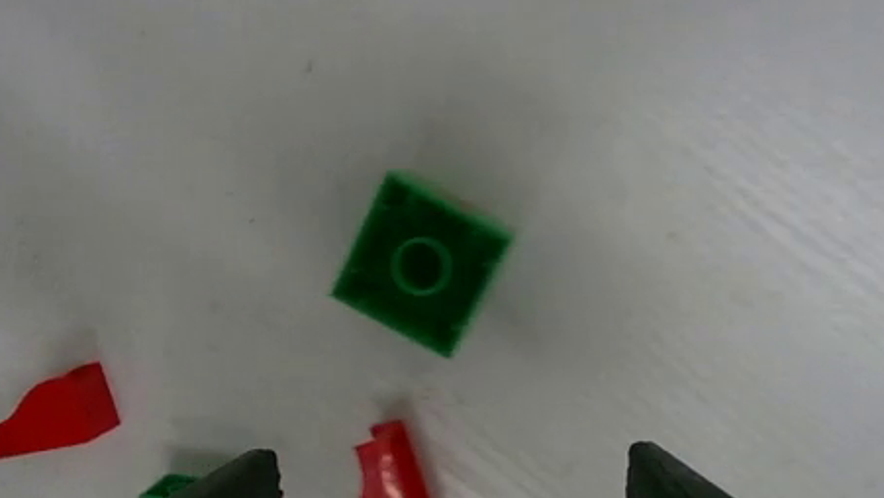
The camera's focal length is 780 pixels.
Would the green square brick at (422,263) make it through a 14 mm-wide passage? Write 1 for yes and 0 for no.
0
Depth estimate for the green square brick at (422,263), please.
176 mm
